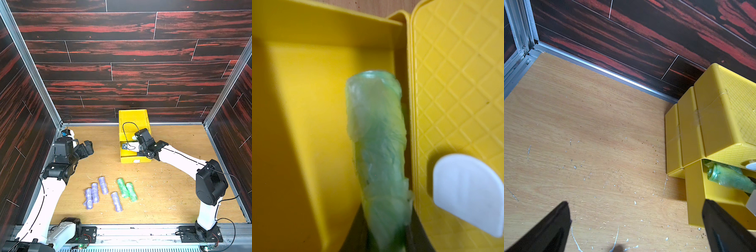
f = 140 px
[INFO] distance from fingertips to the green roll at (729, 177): 31.2 centimeters
